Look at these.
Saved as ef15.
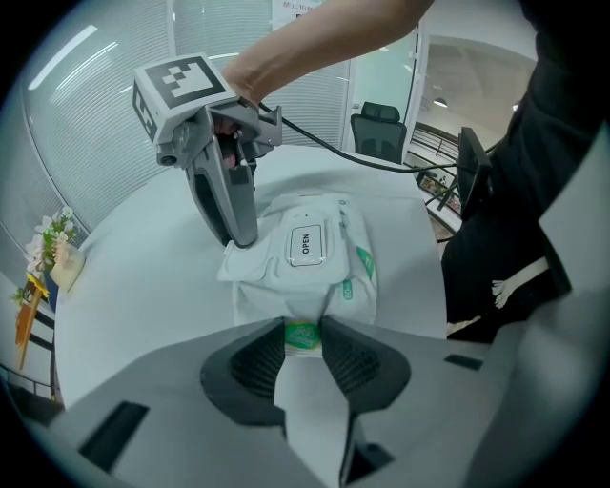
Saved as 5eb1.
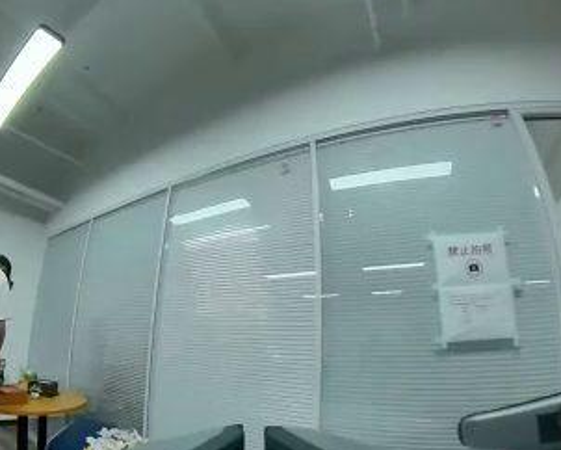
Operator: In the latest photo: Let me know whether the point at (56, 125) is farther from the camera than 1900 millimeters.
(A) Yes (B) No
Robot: A
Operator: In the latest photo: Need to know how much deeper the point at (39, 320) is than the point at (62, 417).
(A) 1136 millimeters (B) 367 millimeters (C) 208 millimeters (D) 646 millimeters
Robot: D
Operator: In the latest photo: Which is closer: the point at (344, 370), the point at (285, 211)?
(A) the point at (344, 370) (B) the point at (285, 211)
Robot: A
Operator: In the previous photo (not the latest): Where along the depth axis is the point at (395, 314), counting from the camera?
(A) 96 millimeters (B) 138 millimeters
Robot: B
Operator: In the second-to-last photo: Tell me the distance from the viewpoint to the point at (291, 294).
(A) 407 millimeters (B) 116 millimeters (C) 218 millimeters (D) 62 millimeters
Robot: B
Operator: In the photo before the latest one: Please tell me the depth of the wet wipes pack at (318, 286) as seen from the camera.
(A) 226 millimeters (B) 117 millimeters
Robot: B
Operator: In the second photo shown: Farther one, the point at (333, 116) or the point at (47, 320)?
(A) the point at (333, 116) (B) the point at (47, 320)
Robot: B
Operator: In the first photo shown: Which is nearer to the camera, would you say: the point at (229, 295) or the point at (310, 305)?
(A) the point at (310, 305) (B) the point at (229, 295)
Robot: A
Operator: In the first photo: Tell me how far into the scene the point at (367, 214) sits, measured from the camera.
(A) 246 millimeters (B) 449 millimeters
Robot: A
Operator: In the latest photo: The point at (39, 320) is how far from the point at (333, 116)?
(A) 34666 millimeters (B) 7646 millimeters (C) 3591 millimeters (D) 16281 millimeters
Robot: C
